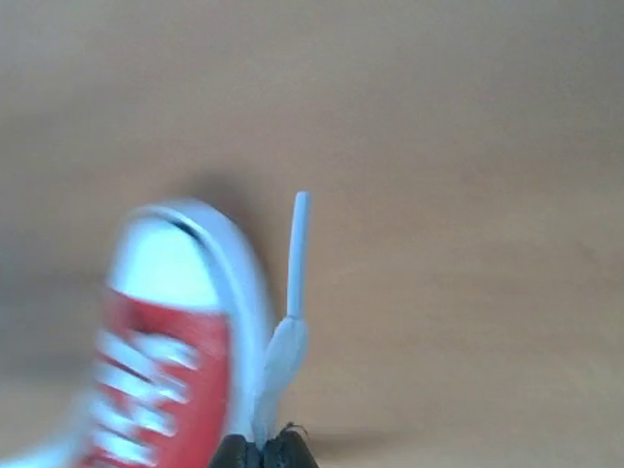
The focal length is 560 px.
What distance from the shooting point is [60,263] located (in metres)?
0.352

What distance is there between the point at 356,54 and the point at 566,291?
5.99 inches

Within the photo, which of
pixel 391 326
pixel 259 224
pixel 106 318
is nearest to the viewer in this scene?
pixel 391 326

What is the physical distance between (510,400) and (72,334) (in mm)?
254

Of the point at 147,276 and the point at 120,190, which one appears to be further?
the point at 120,190

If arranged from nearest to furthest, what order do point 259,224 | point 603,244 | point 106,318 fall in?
point 603,244
point 259,224
point 106,318

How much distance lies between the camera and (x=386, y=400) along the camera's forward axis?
0.844 feet

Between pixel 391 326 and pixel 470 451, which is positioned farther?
pixel 391 326

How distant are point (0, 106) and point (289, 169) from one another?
25.4 centimetres

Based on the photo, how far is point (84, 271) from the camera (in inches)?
13.49

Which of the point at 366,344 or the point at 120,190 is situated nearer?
the point at 366,344

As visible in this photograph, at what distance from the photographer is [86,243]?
347 mm

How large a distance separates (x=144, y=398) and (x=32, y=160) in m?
0.218

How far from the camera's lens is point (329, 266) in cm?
28.0

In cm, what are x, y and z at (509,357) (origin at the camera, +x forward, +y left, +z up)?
(24.1, -8.2, -5.2)

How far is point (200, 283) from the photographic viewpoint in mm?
258

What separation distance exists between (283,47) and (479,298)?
17.0 centimetres

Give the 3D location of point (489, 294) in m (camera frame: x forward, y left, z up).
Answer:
(0.249, -0.076, -0.026)

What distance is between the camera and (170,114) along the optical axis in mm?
337

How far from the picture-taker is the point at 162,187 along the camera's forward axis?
330 millimetres

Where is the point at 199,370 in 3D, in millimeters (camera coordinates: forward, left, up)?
(251, 52, -63)

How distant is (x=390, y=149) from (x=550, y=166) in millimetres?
71

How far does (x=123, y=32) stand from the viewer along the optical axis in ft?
1.198
